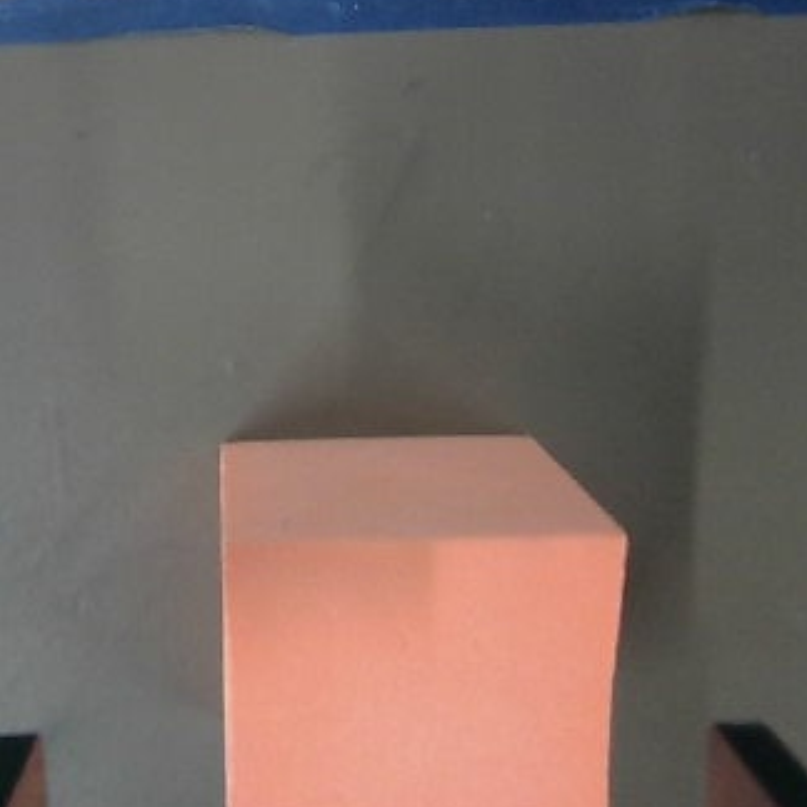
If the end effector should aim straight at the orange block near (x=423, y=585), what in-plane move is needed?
right by 0.9 cm; up by 2.1 cm
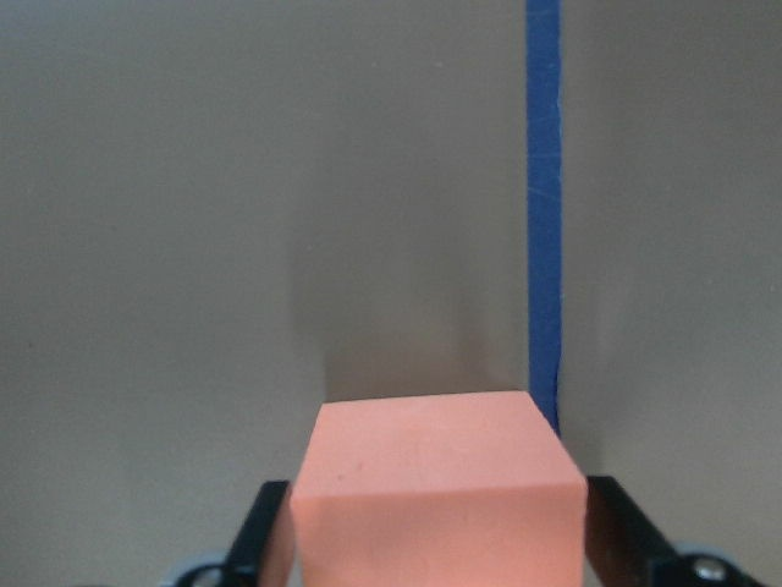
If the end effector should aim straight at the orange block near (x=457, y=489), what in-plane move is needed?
right by 0.2 cm; up by 2.2 cm
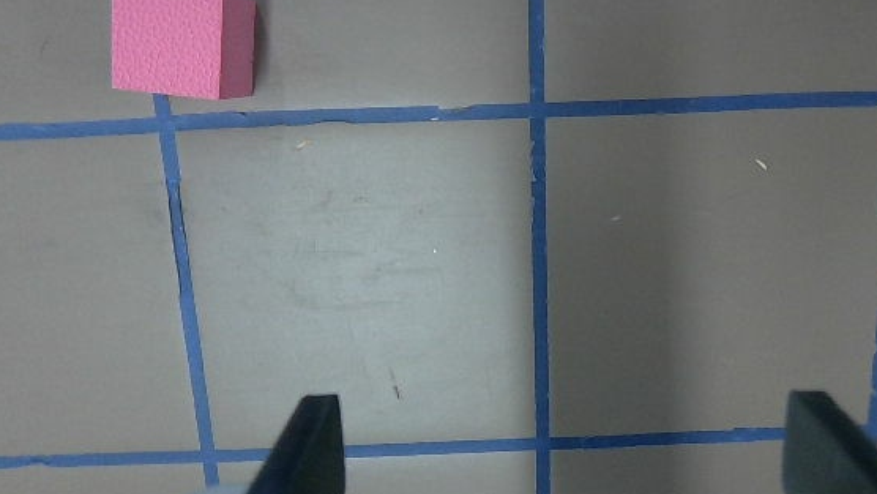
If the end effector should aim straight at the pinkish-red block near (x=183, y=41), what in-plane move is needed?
left by 19.8 cm; up by 8.6 cm
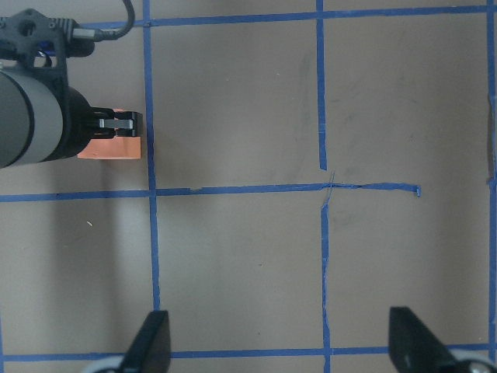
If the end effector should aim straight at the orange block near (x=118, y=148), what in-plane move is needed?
left by 17.9 cm; up by 7.6 cm
